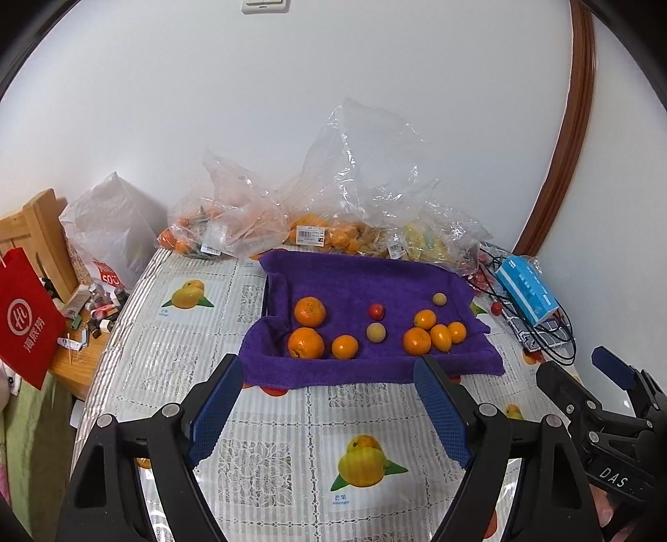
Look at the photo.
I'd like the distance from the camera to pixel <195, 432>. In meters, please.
Maybe 0.063 meters.
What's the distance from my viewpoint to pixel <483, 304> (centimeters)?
Around 45.3 centimeters.
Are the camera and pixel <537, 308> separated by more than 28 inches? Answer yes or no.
no
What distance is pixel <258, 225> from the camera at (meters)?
I'd estimate 0.375 meters.
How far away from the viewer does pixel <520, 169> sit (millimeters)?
Around 482 millimeters.
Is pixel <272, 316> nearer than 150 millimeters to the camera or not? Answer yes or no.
no
